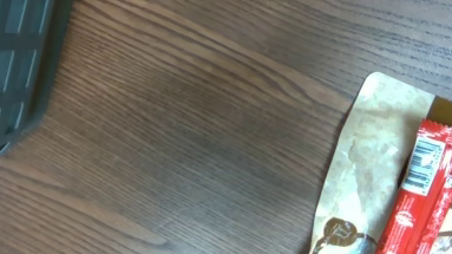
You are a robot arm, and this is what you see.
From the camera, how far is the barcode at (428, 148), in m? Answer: 0.219 m.
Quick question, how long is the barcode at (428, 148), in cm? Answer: 3.2 cm.
